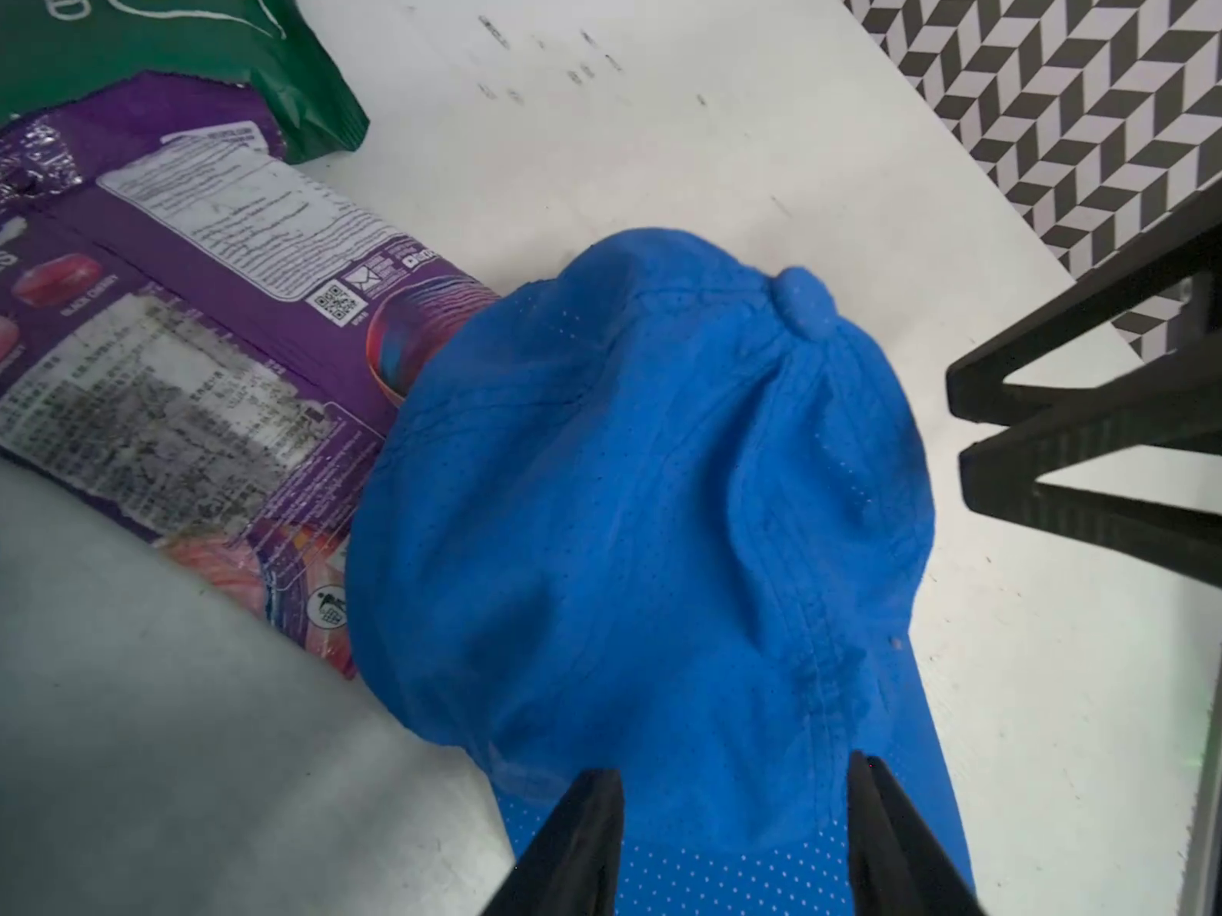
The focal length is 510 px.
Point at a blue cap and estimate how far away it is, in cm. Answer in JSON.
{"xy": [643, 523], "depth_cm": 12.0}
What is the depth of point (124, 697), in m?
0.141
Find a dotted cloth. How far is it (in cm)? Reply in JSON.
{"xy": [674, 882], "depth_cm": 16.5}
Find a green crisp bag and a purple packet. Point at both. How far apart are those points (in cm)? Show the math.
Green crisp bag: at (74, 45), depth ≈ 16.2 cm
Purple packet: at (177, 328), depth ≈ 15.1 cm
Difference across the image ≈ 9.5 cm
Depth difference = 16.2 - 15.1 = 1.1 cm
Total distance = √(difference across the image² + depth difference²) = √(9.5² + 1.1²) = 9.6 cm
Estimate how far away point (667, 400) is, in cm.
11.6
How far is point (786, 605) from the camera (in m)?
0.125
